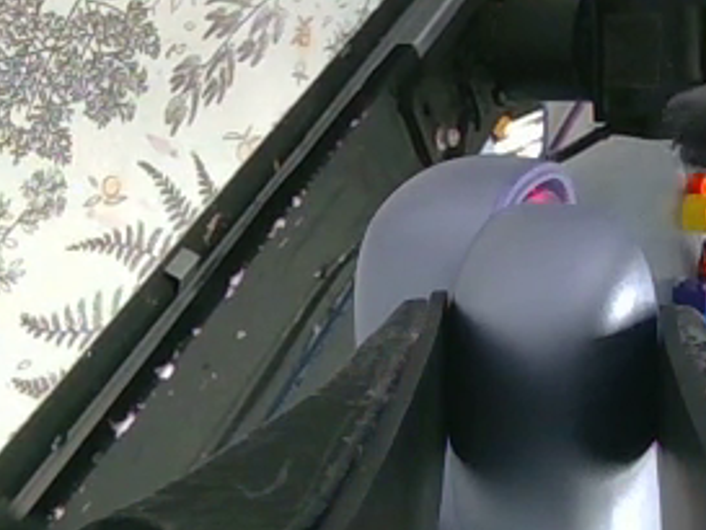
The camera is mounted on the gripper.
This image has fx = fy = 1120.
Q1. depth of pixel x=200, y=280
In cm, please. Just the number.
A1. 45.8

Q2. How far back from the lens is pixel x=213, y=389 in cm? Just the number.
A2. 46.6

Q3. Now determine: pixel x=102, y=445 or pixel x=606, y=166, which is farther from the camera?
A3. pixel x=606, y=166

Q4. What is the distance between the camera and pixel x=402, y=352 in cm? Just the number.
A4. 12.2

Q5. Tell me how far into the scene pixel x=174, y=190 sits, measured from the camera. In cm, please. Just the number.
A5. 43.9

Q6. How far off is pixel x=402, y=513 from pixel x=102, y=445 in cm? Just the number.
A6. 33.0

